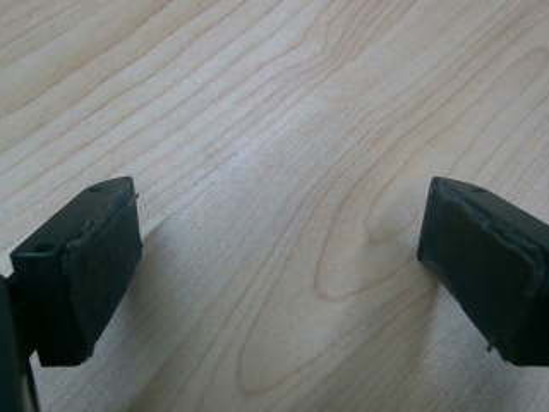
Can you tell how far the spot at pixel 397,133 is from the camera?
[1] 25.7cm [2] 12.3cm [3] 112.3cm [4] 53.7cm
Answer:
2
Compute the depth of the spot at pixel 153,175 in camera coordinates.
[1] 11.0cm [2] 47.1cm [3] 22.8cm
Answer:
1
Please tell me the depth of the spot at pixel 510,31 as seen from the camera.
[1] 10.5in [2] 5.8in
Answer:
2
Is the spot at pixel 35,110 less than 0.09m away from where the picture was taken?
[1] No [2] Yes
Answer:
1
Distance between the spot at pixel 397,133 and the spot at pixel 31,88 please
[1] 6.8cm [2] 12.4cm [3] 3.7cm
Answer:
2
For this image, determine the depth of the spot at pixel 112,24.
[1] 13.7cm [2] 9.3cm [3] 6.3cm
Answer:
1
